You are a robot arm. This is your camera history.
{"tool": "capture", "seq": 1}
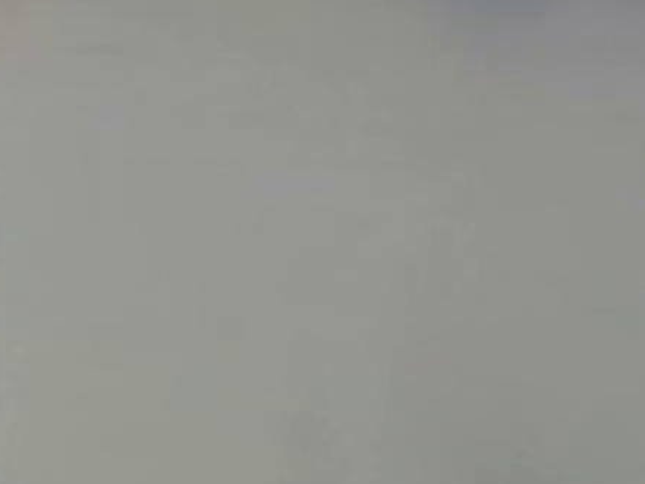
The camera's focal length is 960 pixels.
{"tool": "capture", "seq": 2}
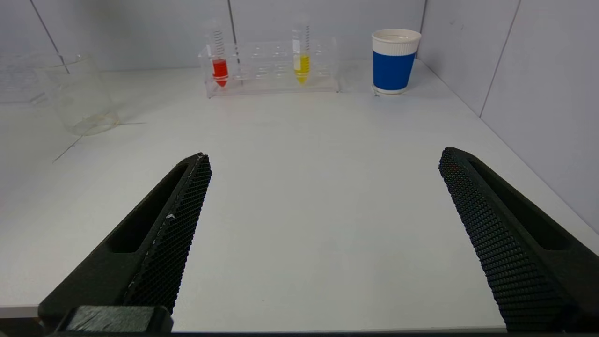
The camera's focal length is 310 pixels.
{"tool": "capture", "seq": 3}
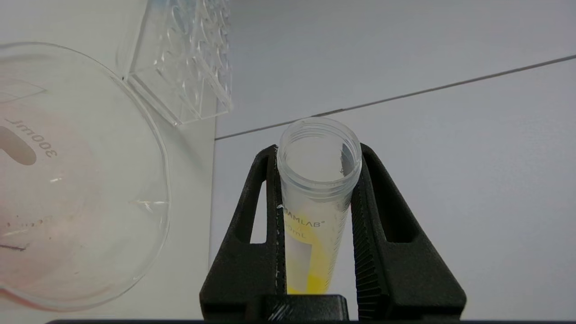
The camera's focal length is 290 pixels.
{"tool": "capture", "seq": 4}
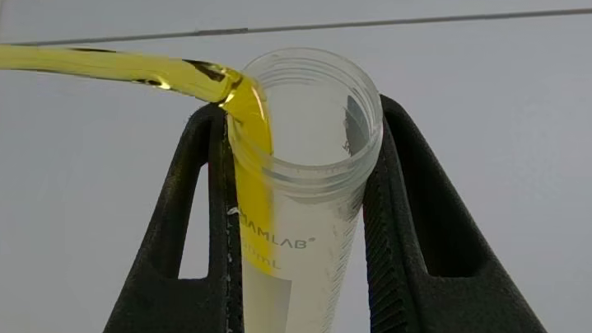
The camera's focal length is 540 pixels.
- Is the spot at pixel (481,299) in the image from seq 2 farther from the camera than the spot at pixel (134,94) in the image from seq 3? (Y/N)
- N.
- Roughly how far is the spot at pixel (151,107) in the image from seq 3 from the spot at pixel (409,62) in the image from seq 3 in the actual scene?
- Approx. 35.1 cm.
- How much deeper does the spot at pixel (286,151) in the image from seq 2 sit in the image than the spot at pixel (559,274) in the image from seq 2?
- Approx. 32.7 cm.
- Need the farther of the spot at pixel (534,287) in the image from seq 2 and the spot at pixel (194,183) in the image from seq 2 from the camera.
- The spot at pixel (194,183) in the image from seq 2.
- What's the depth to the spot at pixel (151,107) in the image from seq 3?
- Approx. 31.1 cm.
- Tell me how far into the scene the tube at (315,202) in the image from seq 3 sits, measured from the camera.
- Approx. 10.8 cm.
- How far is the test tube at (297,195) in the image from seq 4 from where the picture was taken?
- Approx. 14.0 cm.
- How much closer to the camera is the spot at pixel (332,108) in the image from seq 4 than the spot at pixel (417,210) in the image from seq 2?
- 14.6 cm.
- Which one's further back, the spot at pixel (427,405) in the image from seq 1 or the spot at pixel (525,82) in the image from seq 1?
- The spot at pixel (525,82) in the image from seq 1.
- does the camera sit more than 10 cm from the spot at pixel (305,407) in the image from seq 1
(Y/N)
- Y.
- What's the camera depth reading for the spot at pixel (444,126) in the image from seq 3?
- Approx. 36.6 cm.
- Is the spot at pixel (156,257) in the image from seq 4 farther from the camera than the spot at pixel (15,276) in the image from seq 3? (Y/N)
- N.
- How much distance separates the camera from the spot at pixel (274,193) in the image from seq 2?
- Approx. 33.2 cm.
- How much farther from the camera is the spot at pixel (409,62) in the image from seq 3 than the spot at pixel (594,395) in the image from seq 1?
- 13.4 cm.
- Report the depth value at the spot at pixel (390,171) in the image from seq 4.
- Approx. 13.7 cm.
